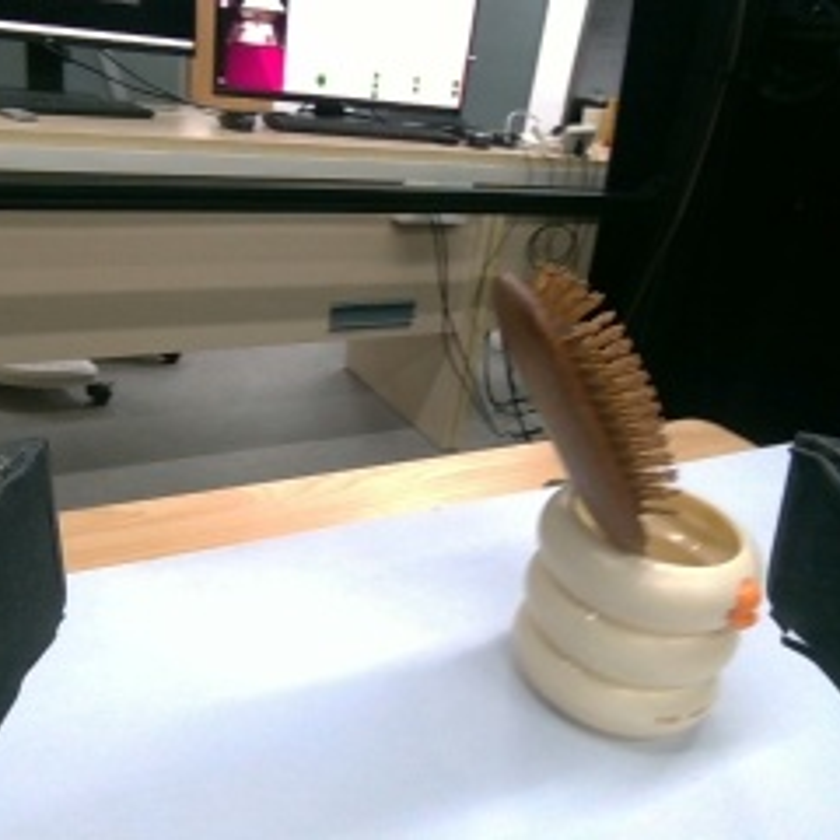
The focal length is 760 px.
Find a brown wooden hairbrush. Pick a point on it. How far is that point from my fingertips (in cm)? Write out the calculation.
Where the fingertips would meet: pixel (398, 470), depth ≈ 11.4 cm
Brown wooden hairbrush: pixel (565, 341), depth ≈ 28.7 cm
Ahead = object depth - fingertip depth = 28.7 - 11.4 = 17.3 cm
Right of the fingertips ≈ 7.8 cm
Down from the fingertips ≈ -3.7 cm
Straight-line distance = √(ahead² + right² + down²) = √(17.3² + 7.8² + (-3.7)²) = 19.3 cm
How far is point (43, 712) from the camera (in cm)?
34.5
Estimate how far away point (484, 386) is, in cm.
196.6
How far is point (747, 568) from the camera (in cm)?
33.3
